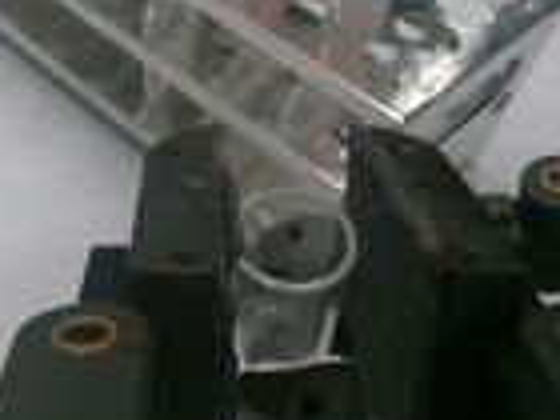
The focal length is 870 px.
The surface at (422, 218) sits 8.6 cm from the camera.
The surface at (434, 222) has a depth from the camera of 8.6 cm.
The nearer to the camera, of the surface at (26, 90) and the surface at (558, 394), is the surface at (558, 394).
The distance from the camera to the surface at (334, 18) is 24.0 cm.
